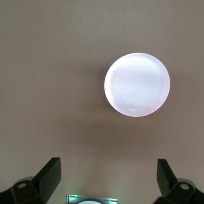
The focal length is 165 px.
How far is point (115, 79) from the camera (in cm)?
47.3
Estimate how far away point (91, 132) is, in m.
0.53
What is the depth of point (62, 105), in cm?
50.1
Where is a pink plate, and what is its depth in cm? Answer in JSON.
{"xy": [137, 83], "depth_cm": 47.9}
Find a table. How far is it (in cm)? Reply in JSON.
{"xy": [107, 163], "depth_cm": 57.1}
